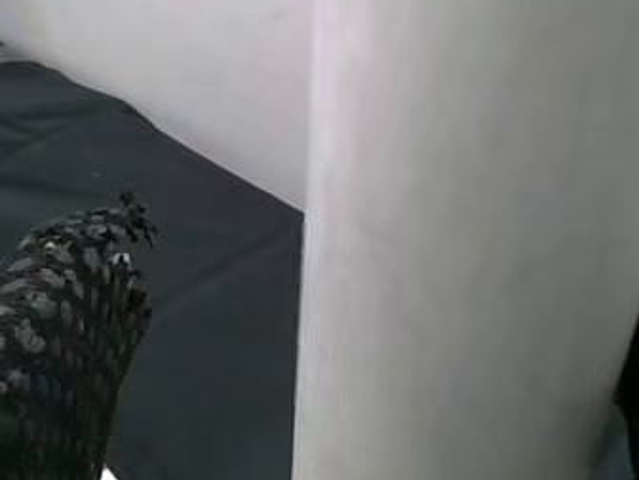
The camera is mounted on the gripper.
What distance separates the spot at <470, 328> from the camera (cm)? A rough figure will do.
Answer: 6 centimetres
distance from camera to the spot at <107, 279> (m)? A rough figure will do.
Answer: 0.09 metres
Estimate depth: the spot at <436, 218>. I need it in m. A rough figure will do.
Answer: 0.06 metres
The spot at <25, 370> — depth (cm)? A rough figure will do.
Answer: 7 centimetres
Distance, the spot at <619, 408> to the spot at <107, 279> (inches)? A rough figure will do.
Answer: 2 inches
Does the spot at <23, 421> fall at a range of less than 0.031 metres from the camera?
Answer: no
